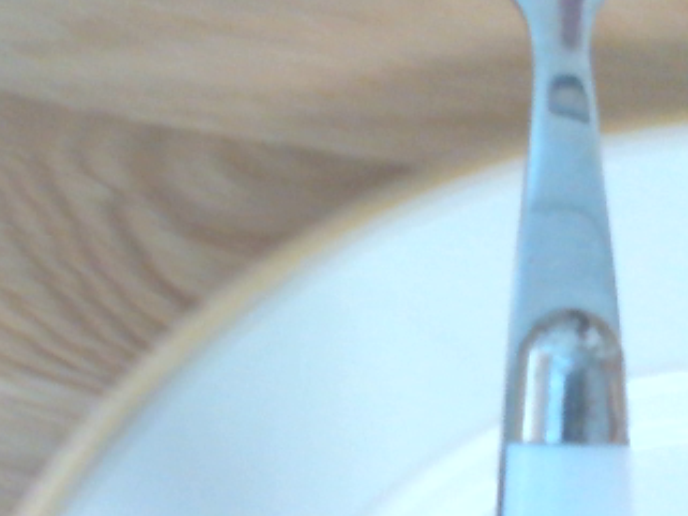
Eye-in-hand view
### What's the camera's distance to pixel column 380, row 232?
20.4 cm

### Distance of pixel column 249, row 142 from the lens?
23.2 cm

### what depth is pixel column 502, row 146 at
21.9 cm

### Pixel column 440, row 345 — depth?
20.7 cm

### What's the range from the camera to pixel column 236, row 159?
23.2 cm

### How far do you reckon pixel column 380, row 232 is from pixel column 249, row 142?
4.0 cm

